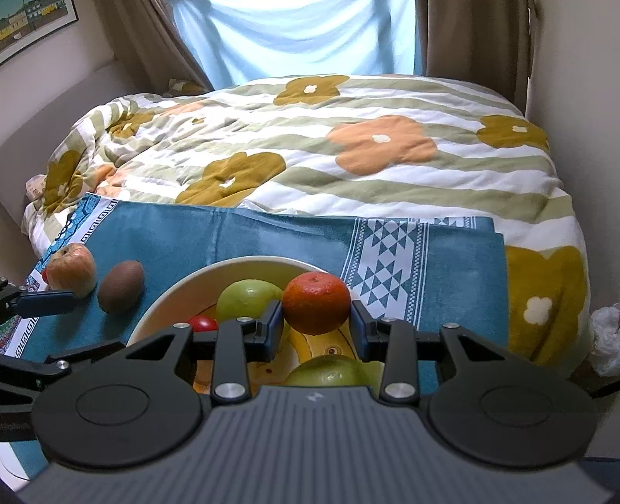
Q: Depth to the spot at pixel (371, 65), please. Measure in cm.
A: Approx. 121.7cm.
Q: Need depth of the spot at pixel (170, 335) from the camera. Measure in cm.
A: Approx. 8.1cm.
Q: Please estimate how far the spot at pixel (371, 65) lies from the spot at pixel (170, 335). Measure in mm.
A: Approx. 1472mm.
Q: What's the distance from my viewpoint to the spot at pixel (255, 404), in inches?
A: Approx. 2.1in.
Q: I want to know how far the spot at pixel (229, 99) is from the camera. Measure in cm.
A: Approx. 106.5cm.
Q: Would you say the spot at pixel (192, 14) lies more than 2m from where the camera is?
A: No.
